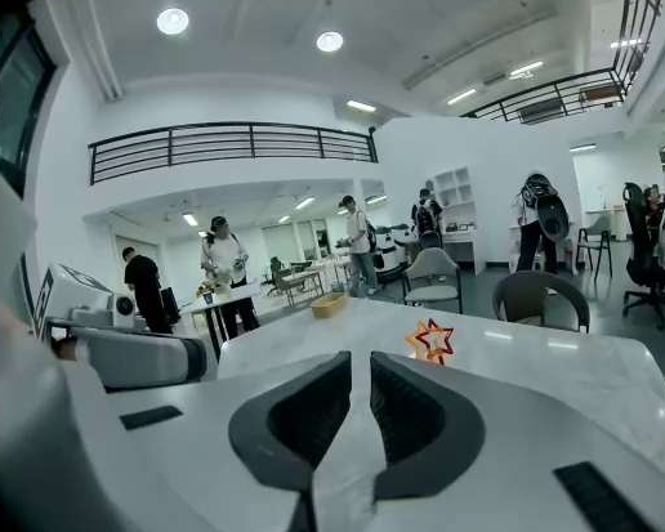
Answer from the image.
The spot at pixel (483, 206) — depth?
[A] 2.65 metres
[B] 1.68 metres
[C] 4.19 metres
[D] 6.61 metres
[A]

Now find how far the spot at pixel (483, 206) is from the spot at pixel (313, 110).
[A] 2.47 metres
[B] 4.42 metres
[B]

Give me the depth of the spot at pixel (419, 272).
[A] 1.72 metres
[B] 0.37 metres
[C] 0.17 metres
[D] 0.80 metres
[A]

